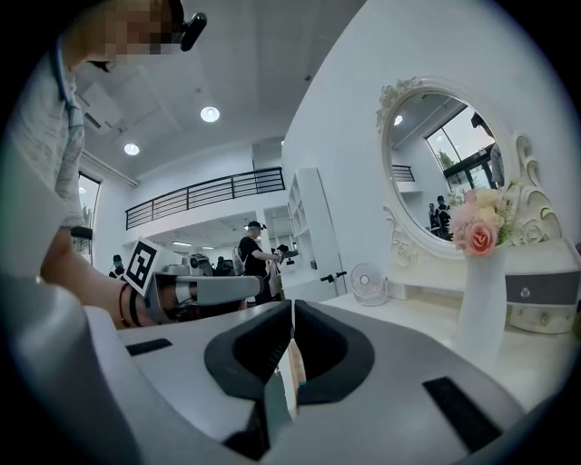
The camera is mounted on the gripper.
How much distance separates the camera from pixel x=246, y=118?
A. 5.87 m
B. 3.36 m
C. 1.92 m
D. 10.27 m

B

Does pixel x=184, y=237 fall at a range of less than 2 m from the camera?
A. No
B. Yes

A

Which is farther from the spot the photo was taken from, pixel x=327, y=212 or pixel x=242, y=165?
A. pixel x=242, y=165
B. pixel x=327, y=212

A

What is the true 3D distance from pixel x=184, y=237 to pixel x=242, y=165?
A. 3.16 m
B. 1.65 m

A

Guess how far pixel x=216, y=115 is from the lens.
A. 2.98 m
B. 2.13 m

A

